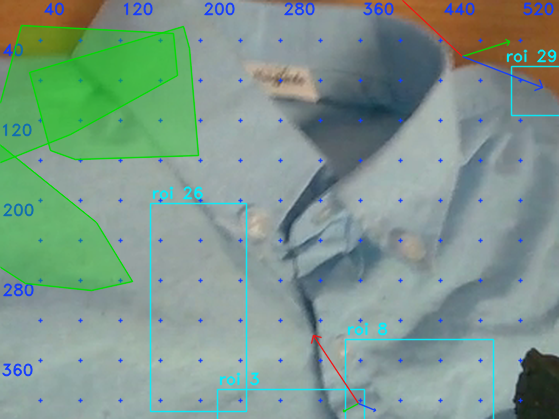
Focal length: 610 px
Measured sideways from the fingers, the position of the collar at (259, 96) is 0.013 m to the right.
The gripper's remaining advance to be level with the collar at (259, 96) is 0.146 m.
